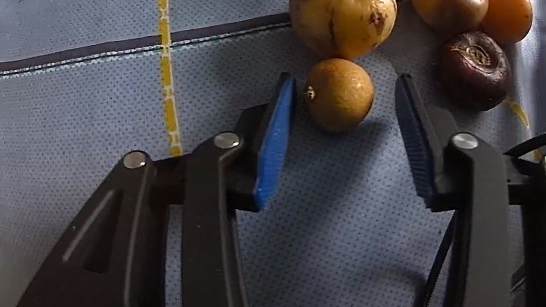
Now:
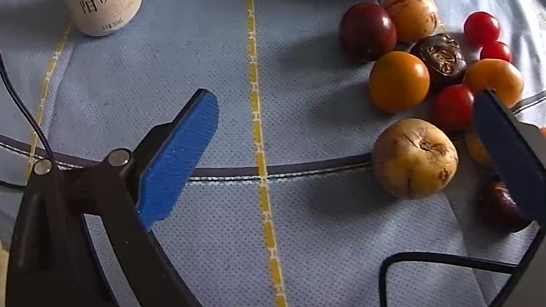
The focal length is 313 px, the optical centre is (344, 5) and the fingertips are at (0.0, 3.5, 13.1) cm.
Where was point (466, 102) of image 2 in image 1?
out of view
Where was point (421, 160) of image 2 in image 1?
out of view
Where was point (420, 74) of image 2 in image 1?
out of view
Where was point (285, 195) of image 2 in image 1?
[190, 65]
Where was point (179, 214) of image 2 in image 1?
[75, 99]
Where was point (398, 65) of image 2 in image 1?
out of view
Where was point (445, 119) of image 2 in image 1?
out of view
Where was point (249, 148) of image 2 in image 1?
[153, 15]
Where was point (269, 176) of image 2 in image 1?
[173, 43]
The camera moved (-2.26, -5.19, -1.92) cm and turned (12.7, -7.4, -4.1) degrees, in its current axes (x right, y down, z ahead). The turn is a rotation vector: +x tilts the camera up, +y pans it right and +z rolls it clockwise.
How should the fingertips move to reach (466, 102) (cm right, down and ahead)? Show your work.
Same point in image 1: out of view, so can't triangulate
Estimated depth ≈ 17.9 cm
Right of the camera ≈ 7.6 cm
Down from the camera ≈ 6.1 cm
Offset = (right, down, depth) − fingertips = (7.6, 6.1, 17.9) − (0.0, 3.5, 13.1) = (7.6, 2.6, 4.8) cm
Between the fingers? no
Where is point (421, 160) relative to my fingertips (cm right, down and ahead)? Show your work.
Same point in image 1: out of view, so can't triangulate
Estimated depth ≈ 13.7 cm
Right of the camera ≈ 3.8 cm
Down from the camera ≈ 7.6 cm
Offset = (right, down, depth) − fingertips = (3.8, 7.6, 13.7) − (0.0, 3.5, 13.1) = (3.8, 4.1, 0.6) cm
Between the fingers? no
